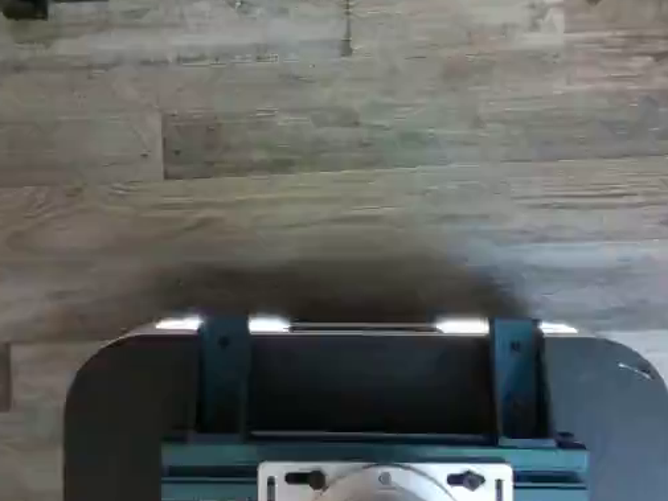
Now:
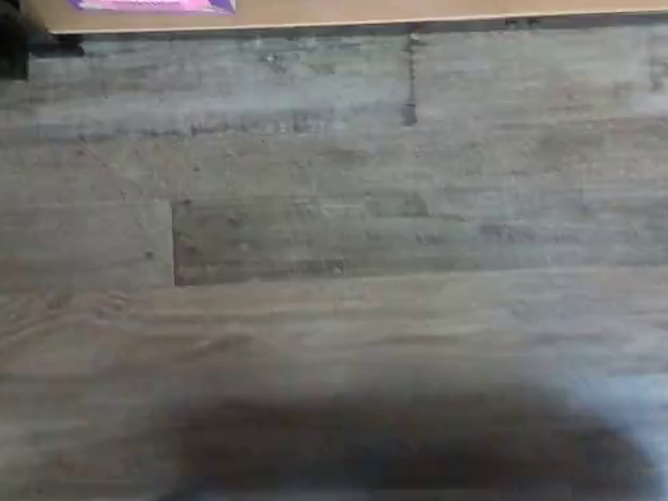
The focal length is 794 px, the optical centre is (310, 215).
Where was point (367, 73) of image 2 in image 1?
[313, 15]
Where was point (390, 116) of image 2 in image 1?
[331, 49]
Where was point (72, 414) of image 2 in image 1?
[85, 278]
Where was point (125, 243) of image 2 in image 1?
[125, 147]
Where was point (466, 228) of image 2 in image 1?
[388, 135]
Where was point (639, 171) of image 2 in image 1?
[519, 91]
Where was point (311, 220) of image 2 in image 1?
[270, 129]
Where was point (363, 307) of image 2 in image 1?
[309, 196]
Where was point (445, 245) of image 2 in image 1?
[372, 148]
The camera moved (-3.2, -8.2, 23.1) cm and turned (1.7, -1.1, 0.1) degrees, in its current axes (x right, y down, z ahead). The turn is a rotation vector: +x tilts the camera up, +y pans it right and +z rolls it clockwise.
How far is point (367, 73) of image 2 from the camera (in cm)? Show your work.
Match in image 1: (313, 15)
Lens distortion: small
Corrected for the turn = (313, 15) rotated by (-1.7, 1.1, -0.1) degrees = (328, 40)
Disparity in x = 328 − 367 = -39 px
Pixels from centre = 328 − 310 = 18 px
Depth = (focal length × move right − pixels from centre × move ahead) ÷ disparity = (794 × (-3.2) − 18 × 23.1) ÷ (-39) = (-2540.8 − 415.8) ÷ (-39) = -2956.6 ÷ (-39) = 75.8 cm
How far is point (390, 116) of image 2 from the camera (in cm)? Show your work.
Match in image 1: (331, 49)
Lens distortion: small
Corrected for the turn = (331, 49) rotated by (-1.7, 1.1, -0.1) degrees = (346, 73)
Disparity in x = 346 − 390 = -44 px
Pixels from centre = 346 − 310 = 36 px
Depth = (focal length × move right − pixels from centre × move ahead) ÷ disparity = (794 × (-3.2) − 36 × 23.1) ÷ (-44) = (-2540.8 − 831.6) ÷ (-44) = -3372.4 ÷ (-44) = 76.6 cm
